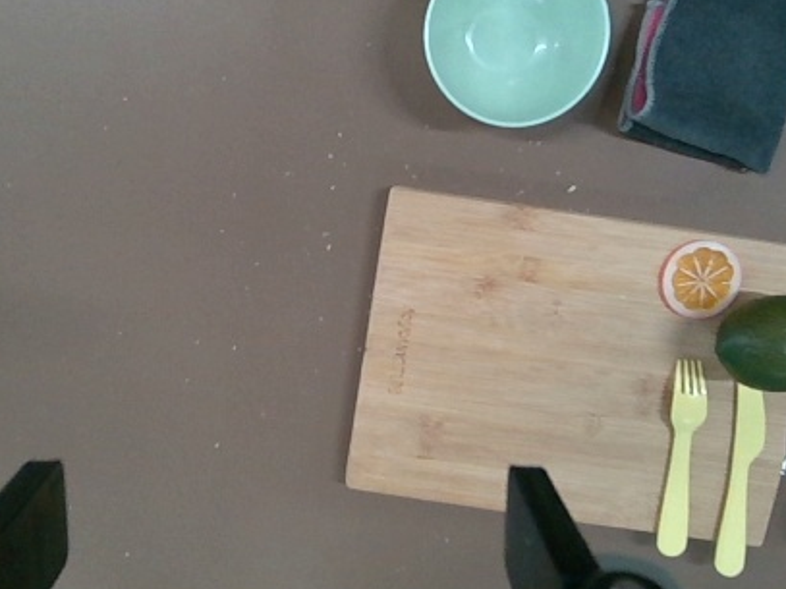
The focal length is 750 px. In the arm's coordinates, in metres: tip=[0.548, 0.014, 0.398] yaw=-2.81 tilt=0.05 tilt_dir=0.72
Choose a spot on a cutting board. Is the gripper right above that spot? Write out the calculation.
Cutting board: at (524, 342)
Spot straight below the gripper: (348, 219)
Error right in the picture ≈ 0.128 m
Error up in the picture ≈ -0.092 m
Picture right, in the arm's axes = (cos(yaw), sin(yaw)) = (cos(-2.81), sin(-2.81)) = (-0.946, -0.326)
Picture up, in the arm's axes = (-sin(yaw), cos(yaw)) = (0.326, -0.946)
Move = error right · picture right + error up · picture up = 0.128 · (-0.946, -0.326) + (-0.092) · (0.326, -0.946) = (-0.151, 0.045) m
Goal = tip + move = (0.548, 0.014) + (-0.151, 0.045) = (0.397, 0.059) m
Length of the move = √((-0.151)² + 0.045²) = 0.158 m
Lined up (within 0.02 m)? 0.158 ≥ 0.02, so no
